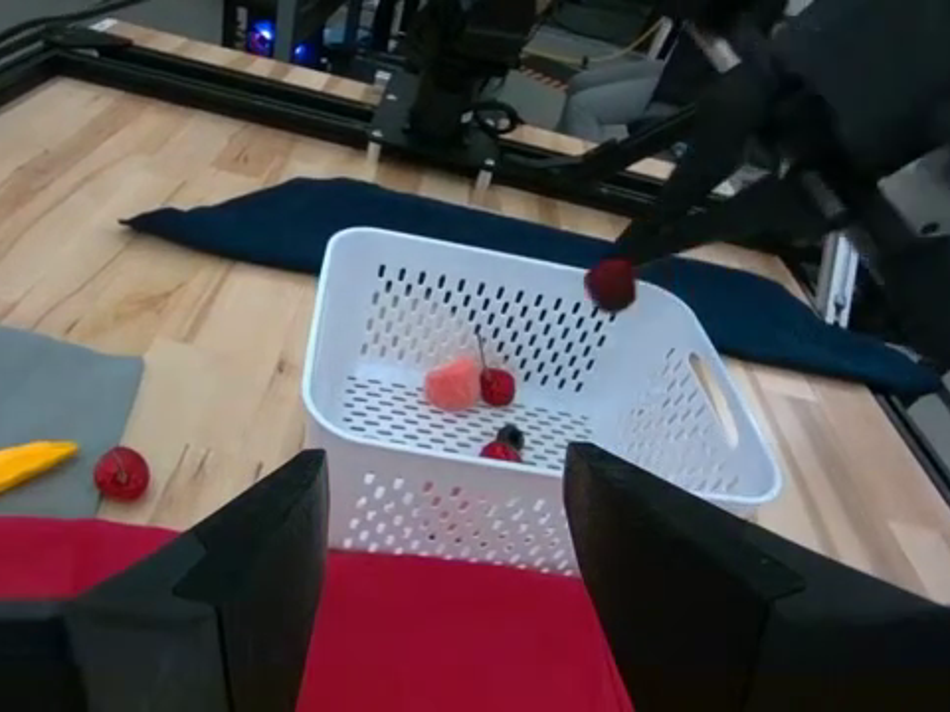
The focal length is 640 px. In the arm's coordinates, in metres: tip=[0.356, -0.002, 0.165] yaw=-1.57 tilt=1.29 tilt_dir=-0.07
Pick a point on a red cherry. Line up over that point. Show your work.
Red cherry: at (121, 473)
Going straight down, the gripper lands: below the picture
Offset right in the picture ≈ -0.095 m
Offset up in the picture ≈ 0.118 m
Picture right, in the arm's axes = (cos(yaw), sin(yaw)) = (cos(-1.57), sin(-1.57)) = (0.001, -1.000)
Picture up, in the arm's axes = (-sin(yaw), cos(yaw)) = (1.000, 0.001)
Move = offset right × picture right + offset up × picture up = -0.095 × (0.001, -1.000) + 0.118 × (1.000, 0.001) = (0.118, 0.095) m
Goal = tip + move = (0.356, -0.002) + (0.118, 0.095) = (0.474, 0.093) m
Distance to move = √(0.118² + 0.095²) = 0.151 m
Already lined up (within 0.02 m)? 0.151 ≥ 0.02, so no
